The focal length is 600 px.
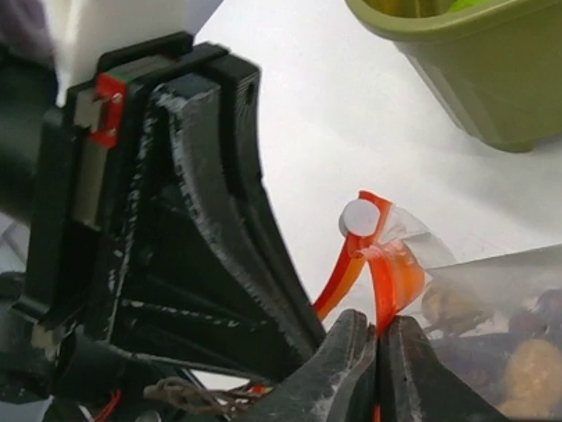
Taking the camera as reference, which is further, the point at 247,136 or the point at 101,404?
the point at 101,404

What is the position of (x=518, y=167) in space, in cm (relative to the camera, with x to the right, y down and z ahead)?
(18.0, -3.4, 43.5)

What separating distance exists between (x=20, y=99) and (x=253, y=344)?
10.7 centimetres

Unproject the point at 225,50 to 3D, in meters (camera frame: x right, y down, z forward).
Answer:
(-0.017, -0.053, 0.209)

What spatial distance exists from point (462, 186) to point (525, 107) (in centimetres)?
9.9

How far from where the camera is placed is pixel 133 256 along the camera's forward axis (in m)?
0.20

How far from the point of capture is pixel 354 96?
567 mm

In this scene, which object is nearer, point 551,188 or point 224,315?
point 224,315

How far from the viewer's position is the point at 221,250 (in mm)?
194

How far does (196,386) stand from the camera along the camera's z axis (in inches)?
20.19

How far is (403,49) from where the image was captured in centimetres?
35.8

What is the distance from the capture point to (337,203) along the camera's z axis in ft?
1.71

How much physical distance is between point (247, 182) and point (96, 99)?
6.1 cm

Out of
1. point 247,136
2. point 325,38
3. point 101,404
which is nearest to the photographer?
point 247,136

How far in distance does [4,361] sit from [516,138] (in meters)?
0.39

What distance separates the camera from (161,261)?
0.690 feet

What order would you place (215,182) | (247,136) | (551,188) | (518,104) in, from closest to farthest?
(215,182), (247,136), (518,104), (551,188)

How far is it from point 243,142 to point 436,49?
17.3cm

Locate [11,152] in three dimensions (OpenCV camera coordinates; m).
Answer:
(-0.080, -0.017, 0.198)

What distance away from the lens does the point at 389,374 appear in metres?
0.11

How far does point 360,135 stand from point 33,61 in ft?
1.19

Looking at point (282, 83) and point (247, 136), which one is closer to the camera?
point (247, 136)

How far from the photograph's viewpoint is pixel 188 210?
197mm
